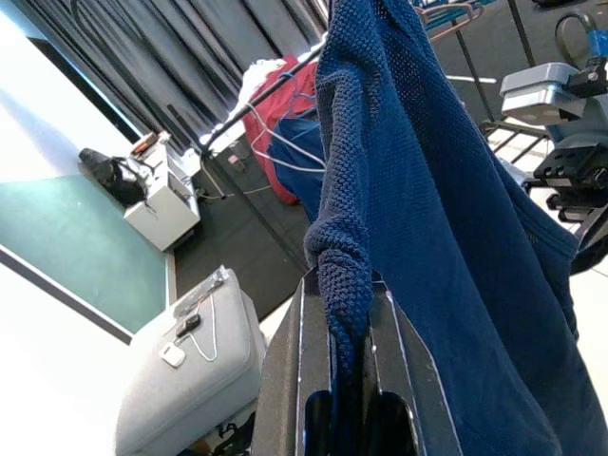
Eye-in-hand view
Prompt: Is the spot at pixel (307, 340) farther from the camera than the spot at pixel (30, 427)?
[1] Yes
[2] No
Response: 2

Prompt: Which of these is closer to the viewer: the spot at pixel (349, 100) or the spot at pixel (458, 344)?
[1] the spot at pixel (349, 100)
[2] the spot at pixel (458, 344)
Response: 1

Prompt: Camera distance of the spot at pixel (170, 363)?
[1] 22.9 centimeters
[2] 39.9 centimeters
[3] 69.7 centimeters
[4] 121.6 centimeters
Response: 4

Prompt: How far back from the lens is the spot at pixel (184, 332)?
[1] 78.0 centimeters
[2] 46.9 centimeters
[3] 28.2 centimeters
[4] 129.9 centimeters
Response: 4

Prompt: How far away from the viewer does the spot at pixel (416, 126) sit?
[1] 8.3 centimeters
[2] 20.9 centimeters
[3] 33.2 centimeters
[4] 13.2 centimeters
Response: 4

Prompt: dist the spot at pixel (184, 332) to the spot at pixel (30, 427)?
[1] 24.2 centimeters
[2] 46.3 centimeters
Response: 2

